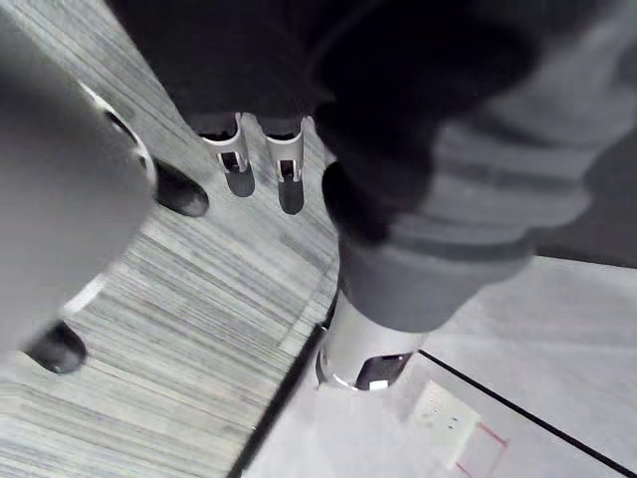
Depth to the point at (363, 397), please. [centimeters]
The camera is 55.4 cm from the point at (363, 397).

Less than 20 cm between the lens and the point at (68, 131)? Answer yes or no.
Yes

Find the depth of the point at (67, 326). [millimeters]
516 mm, roughly.

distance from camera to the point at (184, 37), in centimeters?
The point at (184, 37) sits about 6.9 cm away.

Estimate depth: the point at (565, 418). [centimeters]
The point at (565, 418) sits about 33.2 cm away.

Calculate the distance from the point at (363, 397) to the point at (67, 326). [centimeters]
Best guess: 53.6 cm.

